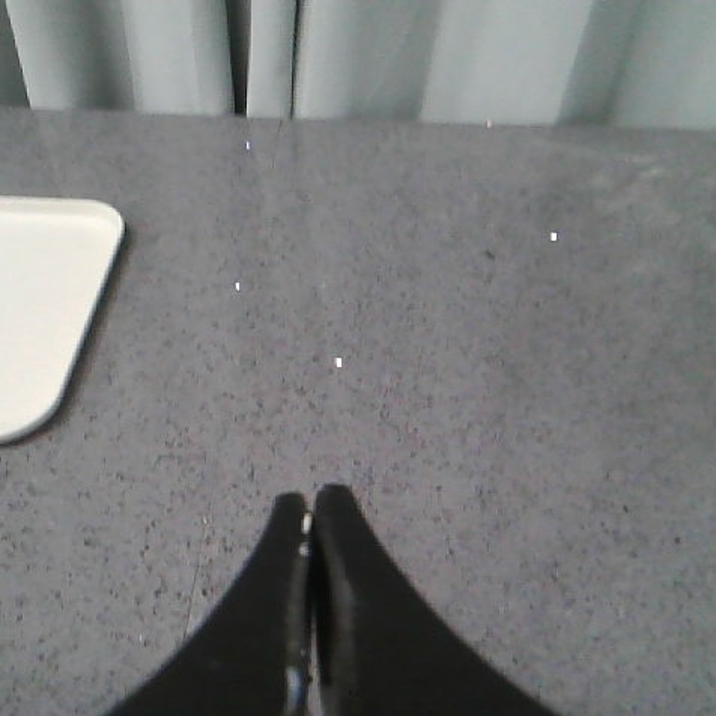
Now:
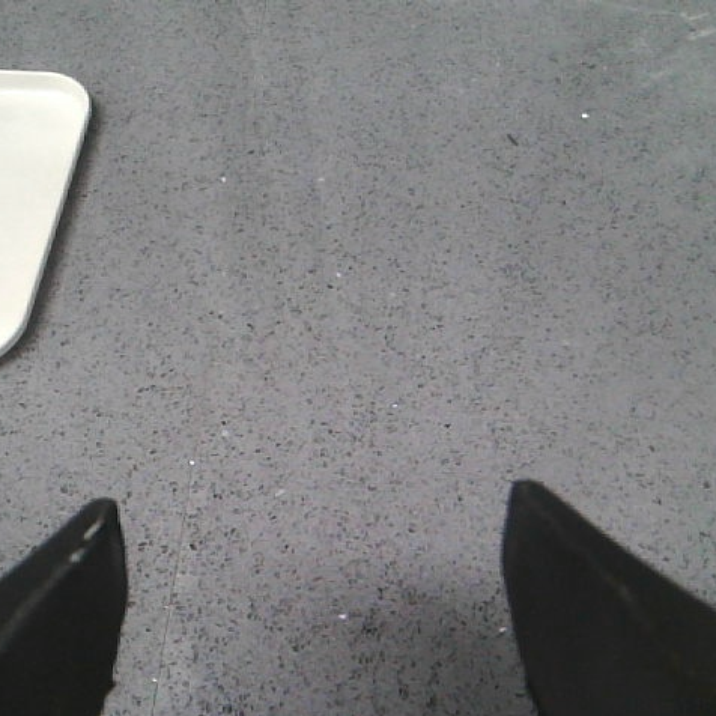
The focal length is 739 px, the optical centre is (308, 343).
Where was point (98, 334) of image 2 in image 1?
[123, 411]
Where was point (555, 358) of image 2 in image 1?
[535, 432]
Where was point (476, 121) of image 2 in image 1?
[457, 240]
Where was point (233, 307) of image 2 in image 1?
[244, 389]
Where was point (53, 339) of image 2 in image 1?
[82, 415]
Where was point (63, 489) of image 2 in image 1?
[87, 543]
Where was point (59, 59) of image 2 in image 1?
[97, 192]
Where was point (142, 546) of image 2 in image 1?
[157, 593]
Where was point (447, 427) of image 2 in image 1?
[438, 490]
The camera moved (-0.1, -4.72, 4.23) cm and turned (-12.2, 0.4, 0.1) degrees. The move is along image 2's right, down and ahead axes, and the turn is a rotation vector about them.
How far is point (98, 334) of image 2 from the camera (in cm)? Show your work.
In image 1: (123, 411)
Lens distortion: small
With the camera's turn undone = (123, 411) rotated by (12.2, -0.4, -0.1) degrees = (117, 253)
Disparity in y = 253 − 334 = -81 px
Pixels from centre = 253 − 343 = -90 px
Depth = (focal length × move down − pixels from centre × move ahead) ÷ disparity = (739 × (-4.72) − (-90) × 4.23) ÷ (-81) = (-3488.08 − (-380.7)) ÷ (-81) = -3107.38 ÷ (-81) = 38.4 cm
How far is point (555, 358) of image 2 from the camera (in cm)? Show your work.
In image 1: (535, 432)
Lens distortion: small
With the camera's turn undone = (535, 432) rotated by (12.2, -0.4, -0.1) degrees = (529, 274)
Disparity in y = 274 − 358 = -84 px
Pixels from centre = 274 − 343 = -69 px
Depth = (focal length × move down − pixels from centre × move ahead) ÷ disparity = (739 × (-4.72) − (-69) × 4.23) ÷ (-84) = (-3488.08 − (-291.87)) ÷ (-84) = -3196.21 ÷ (-84) = 38.1 cm
